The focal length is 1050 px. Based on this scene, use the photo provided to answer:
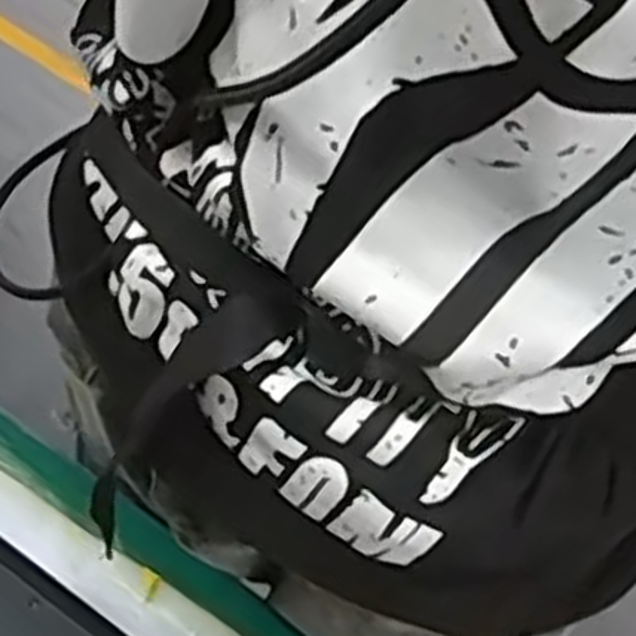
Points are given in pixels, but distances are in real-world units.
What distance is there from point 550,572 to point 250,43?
23.5cm

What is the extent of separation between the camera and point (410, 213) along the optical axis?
313 mm

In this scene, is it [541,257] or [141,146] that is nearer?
[541,257]

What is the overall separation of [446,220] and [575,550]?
16.2 cm

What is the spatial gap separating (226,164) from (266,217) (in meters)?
0.040

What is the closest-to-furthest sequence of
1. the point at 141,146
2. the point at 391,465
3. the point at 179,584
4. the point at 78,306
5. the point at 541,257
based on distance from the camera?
the point at 541,257
the point at 391,465
the point at 141,146
the point at 78,306
the point at 179,584

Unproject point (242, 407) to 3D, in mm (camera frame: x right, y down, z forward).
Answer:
(-29, 35, 404)

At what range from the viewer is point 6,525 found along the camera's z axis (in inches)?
26.33

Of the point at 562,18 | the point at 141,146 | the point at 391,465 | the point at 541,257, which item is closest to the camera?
the point at 562,18

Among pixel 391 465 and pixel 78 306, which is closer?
pixel 391 465

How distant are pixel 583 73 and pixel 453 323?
0.320 ft

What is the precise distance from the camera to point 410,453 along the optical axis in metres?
0.380

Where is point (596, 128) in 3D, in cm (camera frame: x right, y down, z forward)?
(6.4, -4.3, 26.1)

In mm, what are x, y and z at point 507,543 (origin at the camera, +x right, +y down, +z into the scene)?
(70, 84, 391)

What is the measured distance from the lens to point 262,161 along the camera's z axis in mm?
311

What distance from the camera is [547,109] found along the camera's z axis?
0.827 feet

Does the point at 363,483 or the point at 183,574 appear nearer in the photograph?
the point at 363,483

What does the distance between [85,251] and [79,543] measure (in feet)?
0.885

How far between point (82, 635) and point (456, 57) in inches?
12.06

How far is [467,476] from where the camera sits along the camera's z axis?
37.8 cm

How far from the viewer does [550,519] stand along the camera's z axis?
391 mm

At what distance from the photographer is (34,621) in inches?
17.65

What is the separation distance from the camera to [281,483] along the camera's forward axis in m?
0.413
